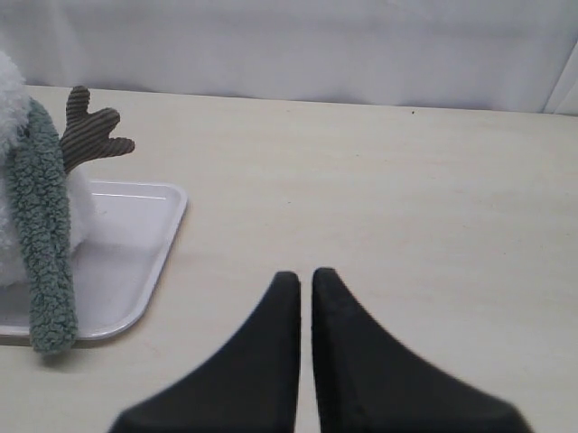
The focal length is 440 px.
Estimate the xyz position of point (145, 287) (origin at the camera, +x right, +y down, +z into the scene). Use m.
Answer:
(-0.114, 0.072, 0.360)

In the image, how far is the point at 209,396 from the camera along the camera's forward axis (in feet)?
0.199

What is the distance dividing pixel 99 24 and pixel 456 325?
0.608 meters

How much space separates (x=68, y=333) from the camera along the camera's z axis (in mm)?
296

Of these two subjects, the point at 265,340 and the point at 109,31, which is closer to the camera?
the point at 265,340

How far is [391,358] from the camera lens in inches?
2.84

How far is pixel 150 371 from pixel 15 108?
0.650 feet

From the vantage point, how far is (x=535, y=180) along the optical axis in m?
0.537

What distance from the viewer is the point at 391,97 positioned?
703 mm

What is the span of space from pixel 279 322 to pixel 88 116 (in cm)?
28.8

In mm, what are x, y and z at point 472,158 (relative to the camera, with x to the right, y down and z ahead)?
(238, -52, 577)

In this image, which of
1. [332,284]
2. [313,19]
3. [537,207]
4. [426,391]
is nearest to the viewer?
[426,391]

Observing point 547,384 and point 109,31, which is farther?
point 109,31

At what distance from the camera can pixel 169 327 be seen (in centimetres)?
33.5

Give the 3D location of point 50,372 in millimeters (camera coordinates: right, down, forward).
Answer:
(-159, 116, 300)

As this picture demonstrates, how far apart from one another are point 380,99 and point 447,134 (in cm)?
12.7

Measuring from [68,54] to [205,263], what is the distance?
47.1 cm

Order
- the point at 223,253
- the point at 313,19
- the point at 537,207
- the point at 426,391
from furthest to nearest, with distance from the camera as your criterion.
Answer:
the point at 313,19
the point at 537,207
the point at 223,253
the point at 426,391

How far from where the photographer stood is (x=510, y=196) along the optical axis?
20.03 inches

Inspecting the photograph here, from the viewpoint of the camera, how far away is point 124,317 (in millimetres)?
341

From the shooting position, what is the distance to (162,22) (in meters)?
0.639

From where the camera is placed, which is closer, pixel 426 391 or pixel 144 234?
pixel 426 391

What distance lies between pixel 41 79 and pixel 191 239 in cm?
47.0
